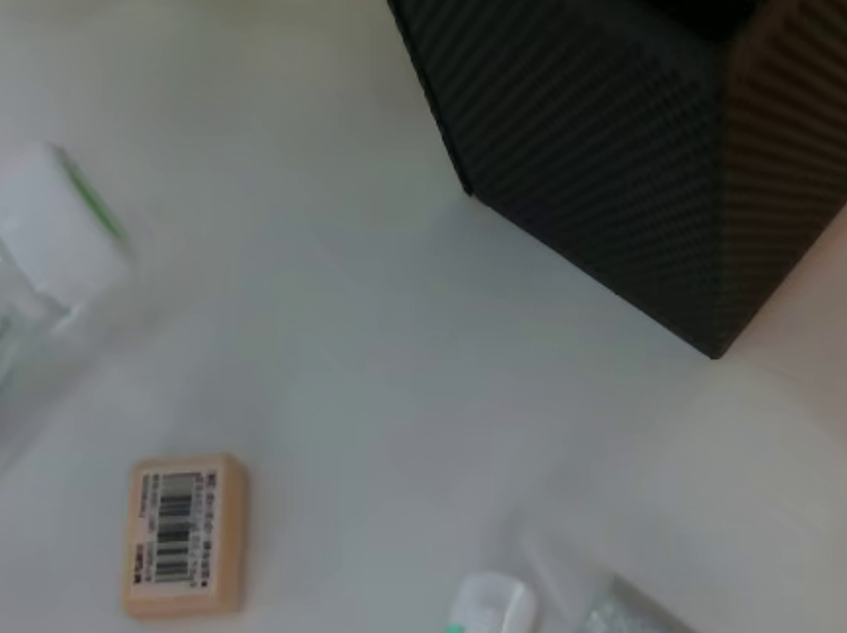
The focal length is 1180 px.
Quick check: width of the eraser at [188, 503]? 2.3 centimeters.
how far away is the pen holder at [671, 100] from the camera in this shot 16.1 centimeters.
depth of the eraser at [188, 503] 23.9 centimeters.
